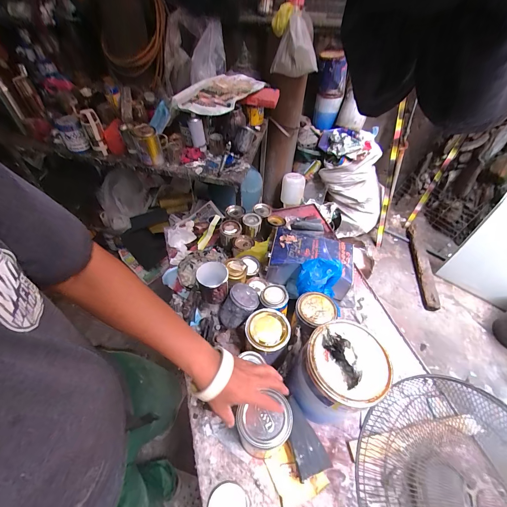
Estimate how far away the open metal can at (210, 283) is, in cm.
70.0
